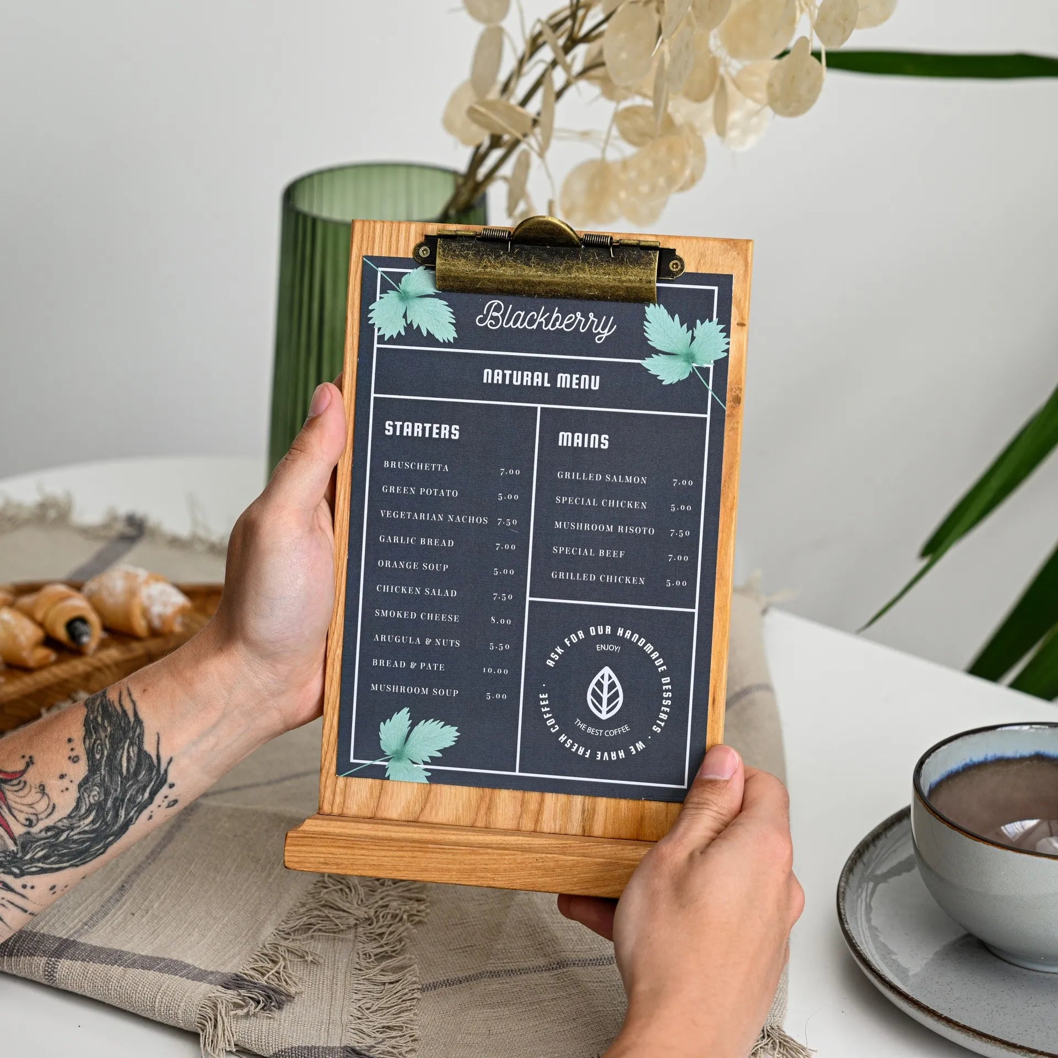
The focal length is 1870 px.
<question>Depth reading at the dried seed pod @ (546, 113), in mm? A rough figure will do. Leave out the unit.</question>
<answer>849</answer>
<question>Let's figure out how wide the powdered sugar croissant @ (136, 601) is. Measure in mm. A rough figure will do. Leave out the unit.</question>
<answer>37</answer>
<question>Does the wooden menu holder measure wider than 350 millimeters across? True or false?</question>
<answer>False</answer>
